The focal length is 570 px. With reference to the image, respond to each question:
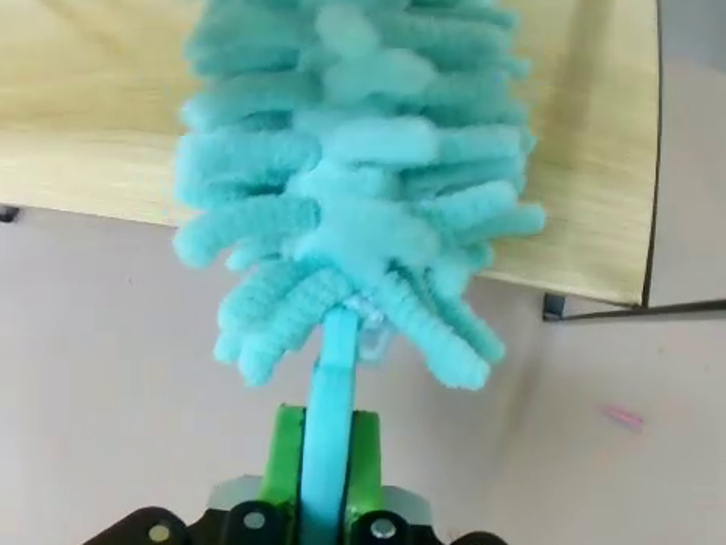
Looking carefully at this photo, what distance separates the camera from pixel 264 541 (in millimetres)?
90

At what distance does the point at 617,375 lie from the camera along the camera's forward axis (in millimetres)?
300

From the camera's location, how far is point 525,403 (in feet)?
1.023

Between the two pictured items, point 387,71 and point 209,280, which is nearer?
point 387,71

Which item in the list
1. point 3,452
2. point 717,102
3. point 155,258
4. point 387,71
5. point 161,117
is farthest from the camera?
point 3,452

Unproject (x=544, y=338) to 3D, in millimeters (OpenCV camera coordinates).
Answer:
(104, 37, 310)

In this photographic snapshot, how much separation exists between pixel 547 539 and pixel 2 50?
1.312 ft

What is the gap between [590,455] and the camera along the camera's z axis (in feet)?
0.993

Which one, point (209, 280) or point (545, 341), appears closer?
point (545, 341)

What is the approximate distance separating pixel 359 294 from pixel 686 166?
0.272 meters

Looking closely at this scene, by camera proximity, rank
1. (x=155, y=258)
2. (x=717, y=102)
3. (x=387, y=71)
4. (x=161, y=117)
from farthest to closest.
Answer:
1. (x=155, y=258)
2. (x=717, y=102)
3. (x=161, y=117)
4. (x=387, y=71)

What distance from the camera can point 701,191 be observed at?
11.35 inches

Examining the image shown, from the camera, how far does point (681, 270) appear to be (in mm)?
292

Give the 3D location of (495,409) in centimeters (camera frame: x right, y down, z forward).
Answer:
(7.8, 7.9, 31.6)

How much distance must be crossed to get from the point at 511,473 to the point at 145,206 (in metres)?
0.251

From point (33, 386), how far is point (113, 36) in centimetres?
31.8

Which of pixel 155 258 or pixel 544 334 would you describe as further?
pixel 155 258

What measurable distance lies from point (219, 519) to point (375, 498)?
0.104 feet

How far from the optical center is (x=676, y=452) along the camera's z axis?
0.952ft

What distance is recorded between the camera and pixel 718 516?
28.2 cm

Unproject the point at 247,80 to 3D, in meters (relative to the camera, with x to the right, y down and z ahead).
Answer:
(-0.023, -0.040, 0.111)

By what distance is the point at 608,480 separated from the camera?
0.983ft

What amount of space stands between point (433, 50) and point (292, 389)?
0.268 metres
